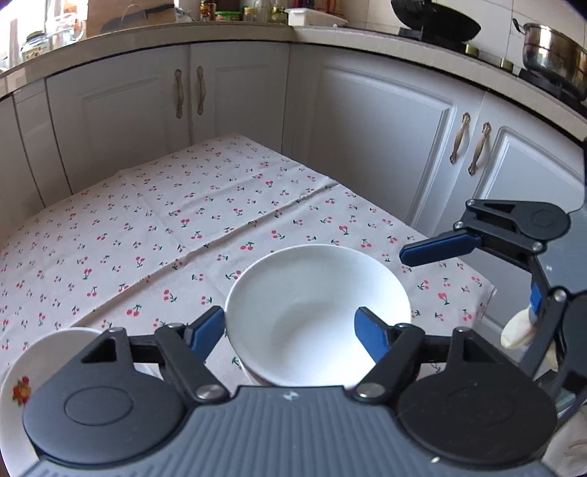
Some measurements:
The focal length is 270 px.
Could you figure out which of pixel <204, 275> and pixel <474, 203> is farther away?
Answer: It would be pixel <204, 275>.
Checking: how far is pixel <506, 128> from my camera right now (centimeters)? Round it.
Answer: Around 43 centimetres.
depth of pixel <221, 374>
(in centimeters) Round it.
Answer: It's roughly 20 centimetres from the lens.
